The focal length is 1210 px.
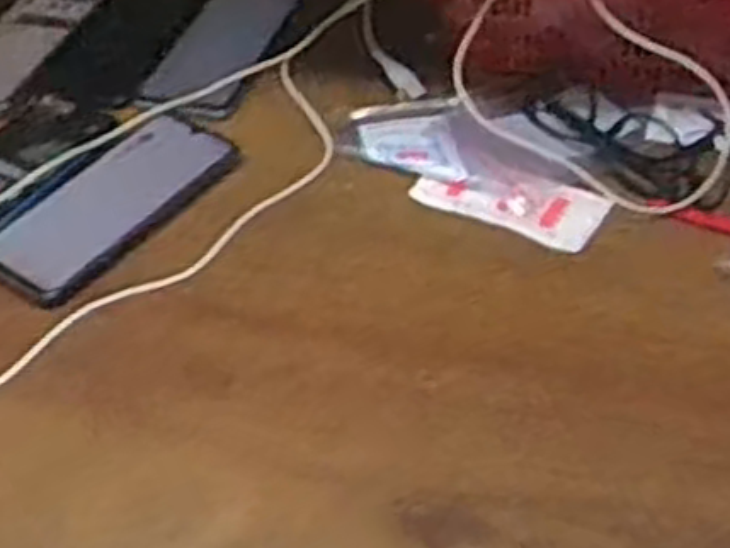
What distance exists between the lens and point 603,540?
572 millimetres

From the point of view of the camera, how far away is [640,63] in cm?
78.0

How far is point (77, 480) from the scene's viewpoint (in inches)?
23.96

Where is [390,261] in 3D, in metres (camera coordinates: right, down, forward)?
(0.015, -0.008, 0.698)

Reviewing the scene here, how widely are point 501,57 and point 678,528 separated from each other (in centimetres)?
33.5

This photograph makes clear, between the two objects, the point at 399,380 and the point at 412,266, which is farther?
the point at 412,266

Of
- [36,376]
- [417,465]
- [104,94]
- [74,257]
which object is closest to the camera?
[417,465]

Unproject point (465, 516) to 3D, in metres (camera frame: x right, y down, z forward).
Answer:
(0.047, 0.113, 0.573)

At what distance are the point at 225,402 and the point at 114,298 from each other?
0.114 meters

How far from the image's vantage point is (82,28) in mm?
907

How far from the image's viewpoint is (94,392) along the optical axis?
0.637 metres

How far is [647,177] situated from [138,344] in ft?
1.080

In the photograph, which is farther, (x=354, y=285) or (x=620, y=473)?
(x=354, y=285)

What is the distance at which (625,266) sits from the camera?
0.712 m

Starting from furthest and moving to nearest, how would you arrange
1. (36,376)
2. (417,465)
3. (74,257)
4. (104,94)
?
(104,94)
(74,257)
(36,376)
(417,465)

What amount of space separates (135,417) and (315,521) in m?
0.116

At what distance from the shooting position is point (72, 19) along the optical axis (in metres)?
0.915

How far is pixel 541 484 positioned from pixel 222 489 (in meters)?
0.154

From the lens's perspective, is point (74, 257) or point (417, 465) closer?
point (417, 465)

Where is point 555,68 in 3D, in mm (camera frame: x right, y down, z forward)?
(124, -134, 788)

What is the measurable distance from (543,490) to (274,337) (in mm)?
161

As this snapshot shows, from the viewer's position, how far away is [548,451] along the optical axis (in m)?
0.605

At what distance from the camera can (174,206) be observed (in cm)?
76.4
